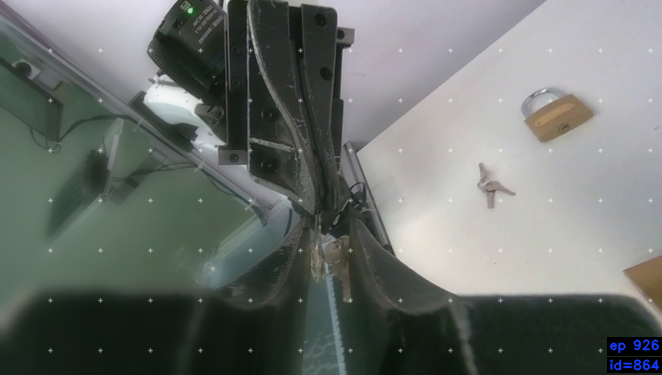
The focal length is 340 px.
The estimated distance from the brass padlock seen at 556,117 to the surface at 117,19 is 76.6 cm.
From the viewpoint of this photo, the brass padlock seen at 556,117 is 45.0 cm away.
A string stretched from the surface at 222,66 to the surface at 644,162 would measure 43.9 cm.
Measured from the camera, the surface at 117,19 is 63.1 cm away.
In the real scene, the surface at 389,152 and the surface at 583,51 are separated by 35.4 cm, point to point.
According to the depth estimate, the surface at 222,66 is 25.7 cm from the camera.
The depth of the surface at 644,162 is 36.0 cm.
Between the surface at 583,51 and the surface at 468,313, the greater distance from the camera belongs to the surface at 583,51.
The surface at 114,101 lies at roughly 69.3 cm from the camera.
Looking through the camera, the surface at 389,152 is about 69.8 cm away.
